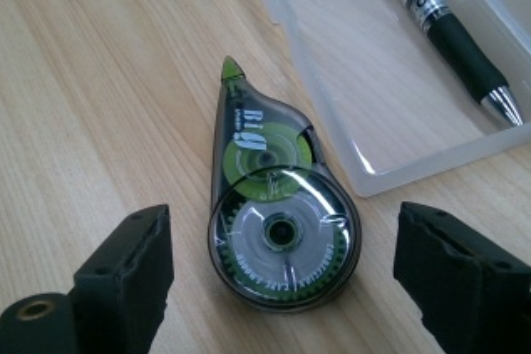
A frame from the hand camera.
At its longest, the green-and-grey correction tape dispenser at column 285, row 222 measures roughly 7.2 centimeters.
The estimated width of the green-and-grey correction tape dispenser at column 285, row 222 is 4.4 centimeters.
Comparing how far the plastic case at column 409, row 128 and the green-and-grey correction tape dispenser at column 285, row 222 are from the camera, the nearer is the green-and-grey correction tape dispenser.
